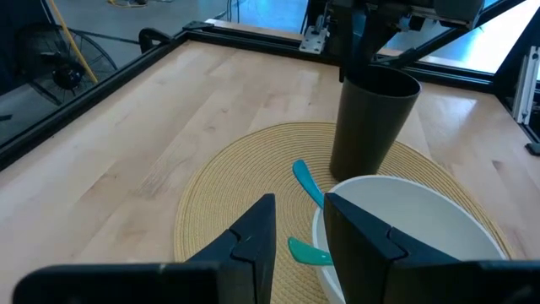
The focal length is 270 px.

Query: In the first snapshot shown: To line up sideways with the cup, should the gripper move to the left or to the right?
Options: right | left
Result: right
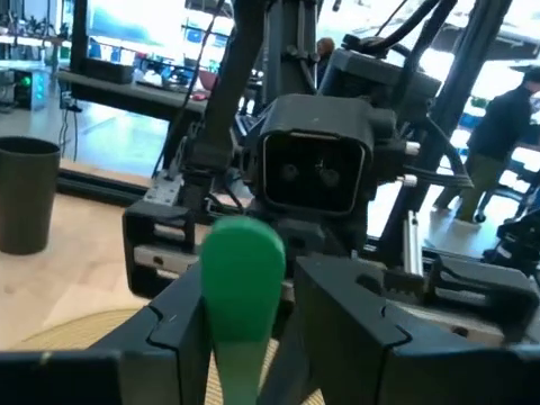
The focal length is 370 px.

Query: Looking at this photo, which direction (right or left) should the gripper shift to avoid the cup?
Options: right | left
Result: right
